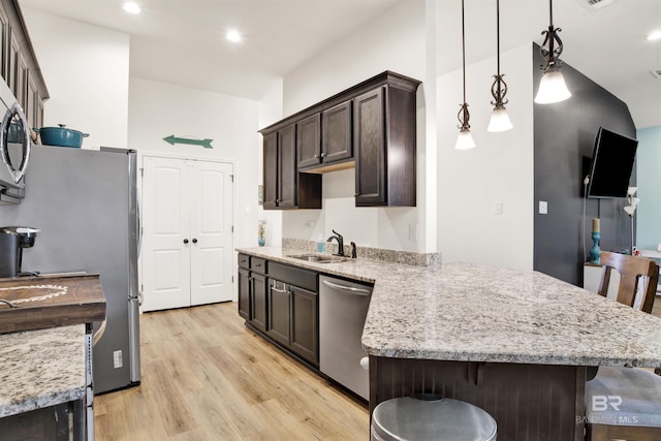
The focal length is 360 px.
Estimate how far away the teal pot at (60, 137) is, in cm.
245.5
